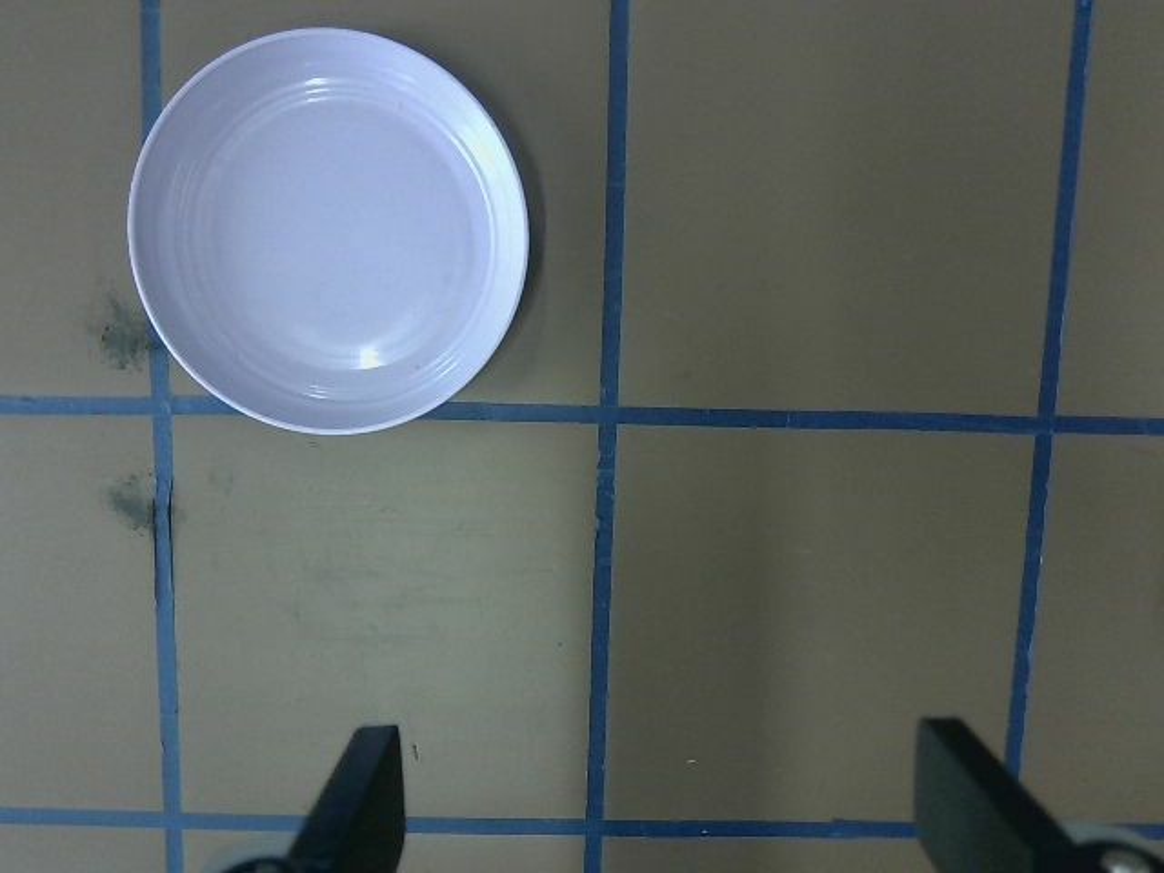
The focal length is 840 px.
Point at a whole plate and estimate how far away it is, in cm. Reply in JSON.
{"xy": [330, 228], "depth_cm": 43.8}
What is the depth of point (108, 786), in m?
0.473
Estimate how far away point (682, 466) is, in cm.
45.8
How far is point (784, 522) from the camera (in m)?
0.463
